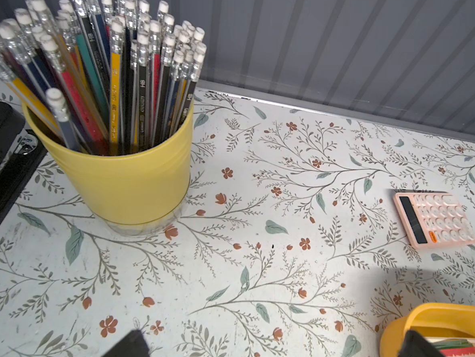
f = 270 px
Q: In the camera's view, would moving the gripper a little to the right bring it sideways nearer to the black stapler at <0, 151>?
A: no
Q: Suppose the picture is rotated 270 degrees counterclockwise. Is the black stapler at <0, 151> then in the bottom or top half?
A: top
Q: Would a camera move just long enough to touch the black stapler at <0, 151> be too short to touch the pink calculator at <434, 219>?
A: yes
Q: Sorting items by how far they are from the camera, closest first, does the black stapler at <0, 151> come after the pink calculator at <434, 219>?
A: no
